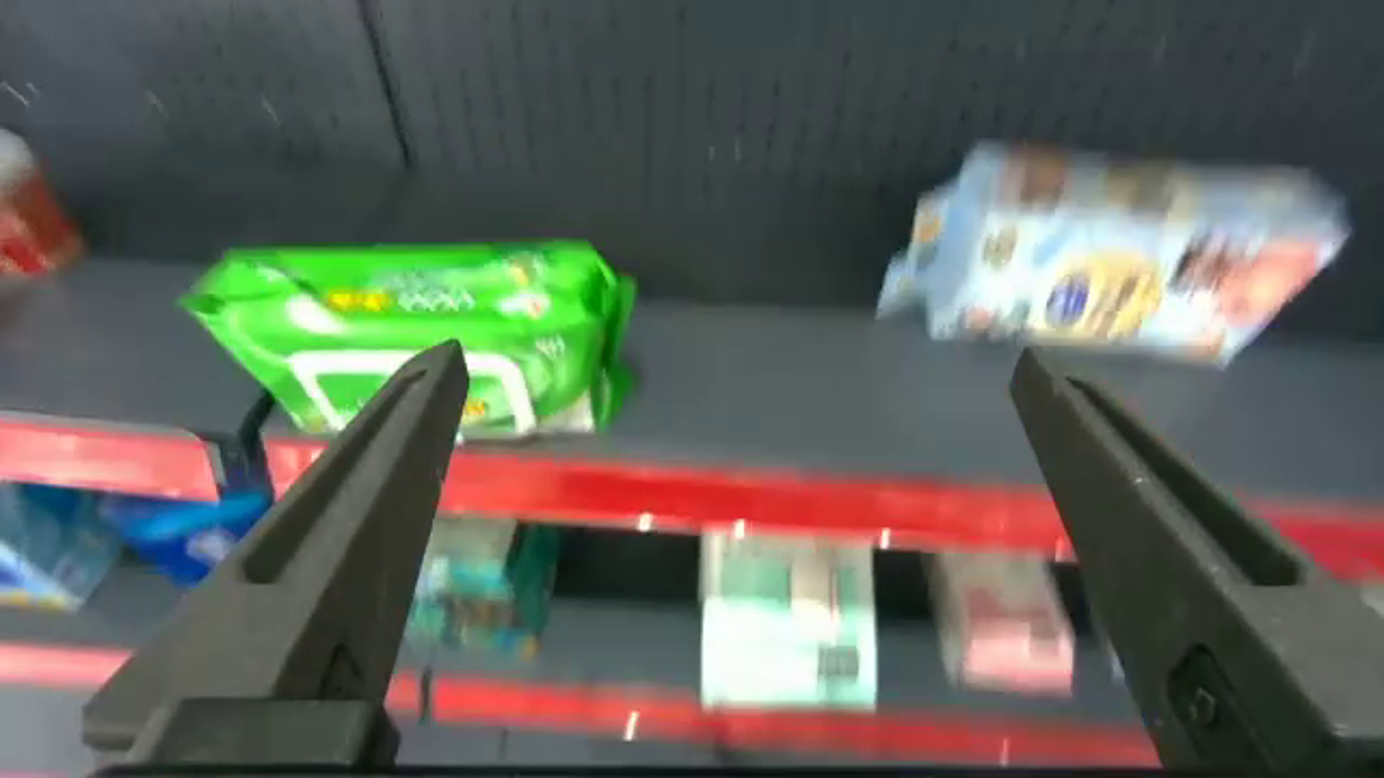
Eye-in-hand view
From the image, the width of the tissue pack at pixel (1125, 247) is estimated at 4.6 in.
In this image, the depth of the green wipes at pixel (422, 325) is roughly 13.6 in.
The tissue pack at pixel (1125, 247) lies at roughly 16.2 in from the camera.
